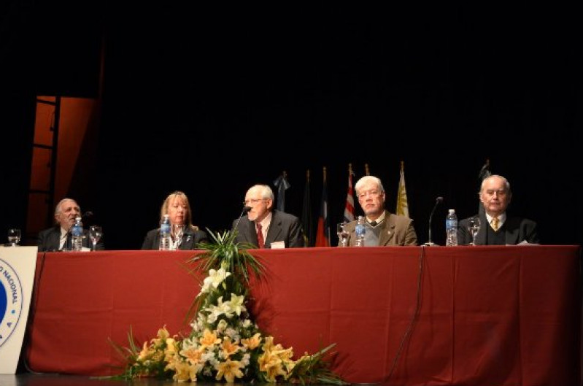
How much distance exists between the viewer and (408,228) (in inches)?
183

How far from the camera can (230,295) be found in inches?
154

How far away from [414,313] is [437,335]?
0.15m

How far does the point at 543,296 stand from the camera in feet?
11.5

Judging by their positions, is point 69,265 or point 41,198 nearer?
point 69,265

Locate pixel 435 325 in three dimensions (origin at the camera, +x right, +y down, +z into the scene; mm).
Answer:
(680, 625, 3641)

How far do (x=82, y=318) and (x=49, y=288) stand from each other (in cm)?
29

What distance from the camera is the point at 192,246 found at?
4.79m

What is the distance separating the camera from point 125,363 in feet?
13.3

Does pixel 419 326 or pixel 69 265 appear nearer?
pixel 419 326

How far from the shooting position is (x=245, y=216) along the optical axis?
209 inches

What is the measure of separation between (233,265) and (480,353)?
1302 mm

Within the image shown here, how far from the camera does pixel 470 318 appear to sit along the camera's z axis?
360 centimetres

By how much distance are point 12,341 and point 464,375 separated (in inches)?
95.2

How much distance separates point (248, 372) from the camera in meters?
3.79

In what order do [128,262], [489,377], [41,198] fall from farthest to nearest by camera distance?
[41,198] → [128,262] → [489,377]

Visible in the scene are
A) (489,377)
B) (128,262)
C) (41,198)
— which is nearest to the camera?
(489,377)

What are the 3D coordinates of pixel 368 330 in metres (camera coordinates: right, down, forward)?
(0.38, 0.67, 3.75)

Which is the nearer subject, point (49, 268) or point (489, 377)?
point (489, 377)

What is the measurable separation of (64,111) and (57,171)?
719 mm

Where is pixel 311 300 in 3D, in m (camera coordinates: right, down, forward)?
(0.10, 0.54, 3.86)

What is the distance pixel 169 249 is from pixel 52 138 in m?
4.75

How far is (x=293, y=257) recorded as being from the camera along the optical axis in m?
3.92
